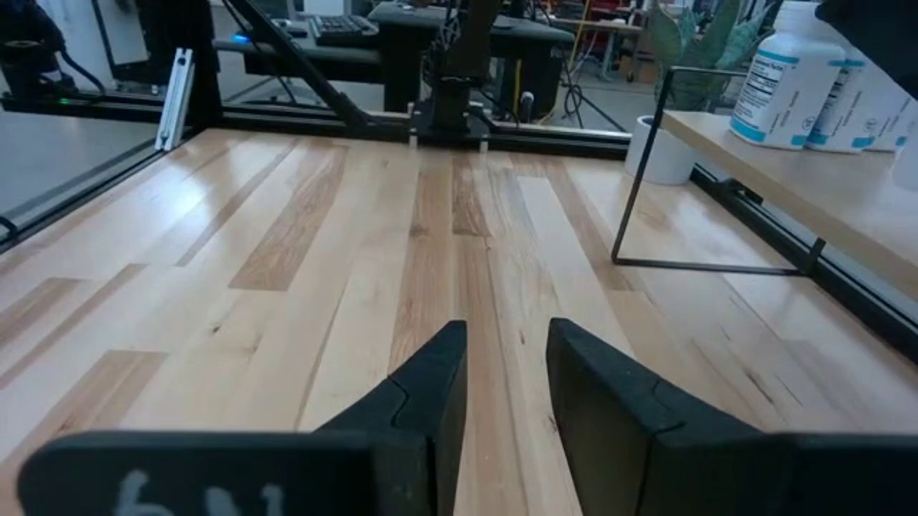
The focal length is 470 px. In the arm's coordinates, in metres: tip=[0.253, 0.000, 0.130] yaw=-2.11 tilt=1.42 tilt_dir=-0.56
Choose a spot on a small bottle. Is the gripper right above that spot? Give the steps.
Small bottle: at (798, 59)
Going straight down, the gripper lands: below the image
Error right in the image: about 0.188 m
Error up in the image: about 0.219 m
Image right, in the arm's axes = (cos(yaw), sin(yaw)) = (cos(-2.11), sin(-2.11)) = (-0.513, -0.858)
Image up, in the arm's axes = (-sin(yaw), cos(yaw)) = (0.858, -0.513)
Move = error right * image right + error up * image up = 0.188 * (-0.513, -0.858) + 0.219 * (0.858, -0.513) = (0.091, -0.274) m
New position = tip + move = (0.253, 0.000) + (0.091, -0.274) = (0.344, -0.274) m
Distance to move = sqrt(0.091^2 + (-0.274)^2) = 0.289 m
Lined up (within 0.02 m)? 0.289 >= 0.02, so no
